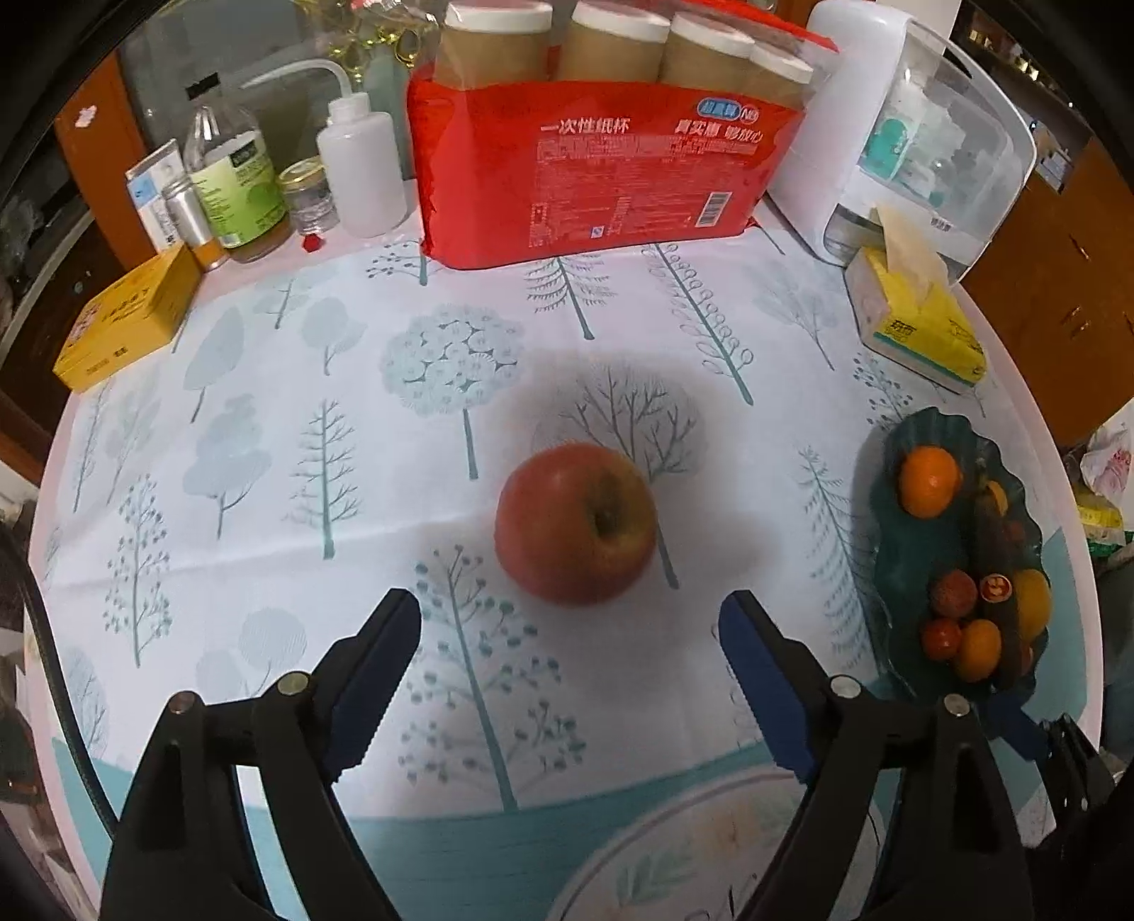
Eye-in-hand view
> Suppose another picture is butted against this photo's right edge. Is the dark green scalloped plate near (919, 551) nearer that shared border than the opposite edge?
yes
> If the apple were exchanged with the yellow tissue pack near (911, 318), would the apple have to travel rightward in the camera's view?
yes
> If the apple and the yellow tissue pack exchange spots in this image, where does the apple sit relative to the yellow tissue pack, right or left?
right
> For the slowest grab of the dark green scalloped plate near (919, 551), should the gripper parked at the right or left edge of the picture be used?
left
